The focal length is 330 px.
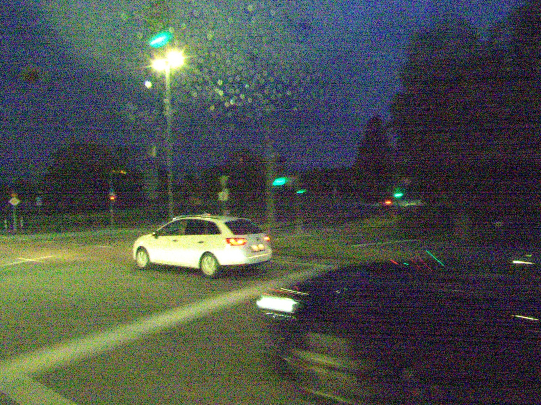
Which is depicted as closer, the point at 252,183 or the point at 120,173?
the point at 120,173

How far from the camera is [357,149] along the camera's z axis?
34991 millimetres

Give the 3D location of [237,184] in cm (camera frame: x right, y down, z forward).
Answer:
(-541, -285, 5583)

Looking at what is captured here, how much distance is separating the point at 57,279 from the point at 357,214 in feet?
138

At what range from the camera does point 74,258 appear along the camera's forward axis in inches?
460

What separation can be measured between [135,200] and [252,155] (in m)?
24.5

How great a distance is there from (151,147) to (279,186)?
20349 mm

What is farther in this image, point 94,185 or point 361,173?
point 94,185

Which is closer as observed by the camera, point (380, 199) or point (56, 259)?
point (56, 259)

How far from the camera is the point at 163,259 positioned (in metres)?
8.62

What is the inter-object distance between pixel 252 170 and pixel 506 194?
51.5 m

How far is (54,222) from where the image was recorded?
36199mm

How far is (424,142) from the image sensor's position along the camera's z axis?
2215cm

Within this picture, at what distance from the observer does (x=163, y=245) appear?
8.60m

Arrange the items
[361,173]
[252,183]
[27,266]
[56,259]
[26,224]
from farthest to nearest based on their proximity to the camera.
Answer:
[252,183] → [26,224] → [361,173] → [56,259] → [27,266]

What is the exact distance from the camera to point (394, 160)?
27.0 m

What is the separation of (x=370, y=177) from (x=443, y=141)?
14803mm

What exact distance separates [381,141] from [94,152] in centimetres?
3914

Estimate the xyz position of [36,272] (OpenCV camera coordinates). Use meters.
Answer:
(-6.13, 1.77, 8.92)

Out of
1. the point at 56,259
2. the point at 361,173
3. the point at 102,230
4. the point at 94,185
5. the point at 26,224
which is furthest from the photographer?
the point at 94,185

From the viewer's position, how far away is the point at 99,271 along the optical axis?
892 cm

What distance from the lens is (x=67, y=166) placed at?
4517cm

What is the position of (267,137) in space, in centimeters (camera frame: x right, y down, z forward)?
(-10, -232, 1243)
